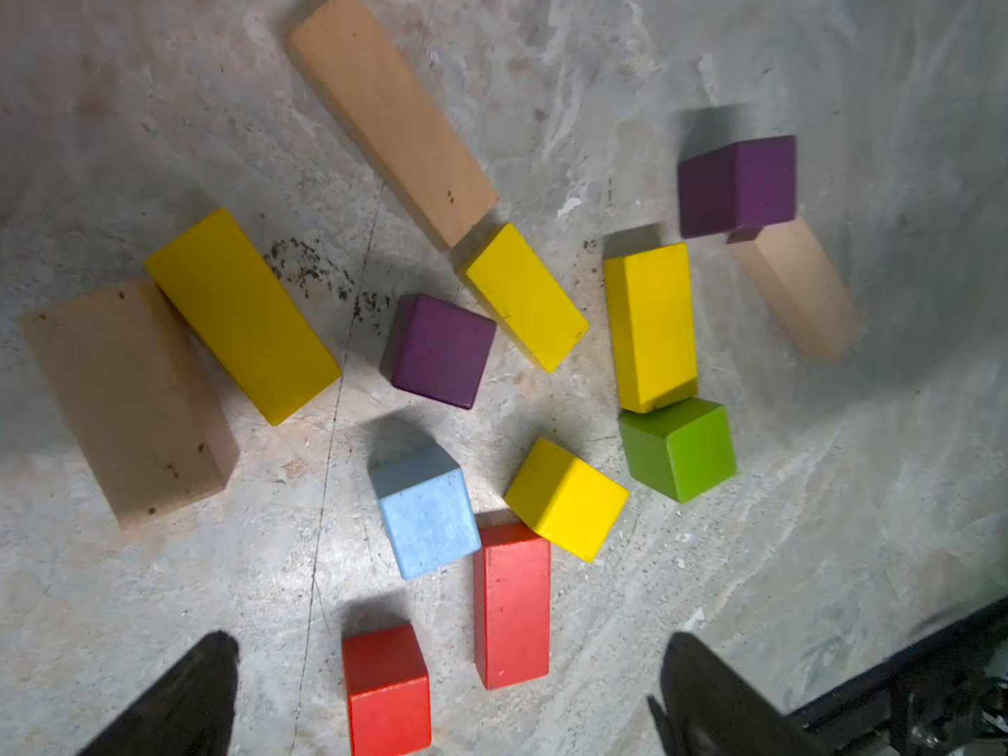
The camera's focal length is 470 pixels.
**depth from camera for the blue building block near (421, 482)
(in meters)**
Roughly 0.155m

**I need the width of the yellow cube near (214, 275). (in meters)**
Roughly 0.028m

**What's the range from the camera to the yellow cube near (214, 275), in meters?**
Roughly 0.142m

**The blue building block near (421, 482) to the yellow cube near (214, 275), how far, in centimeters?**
Roughly 8.9cm

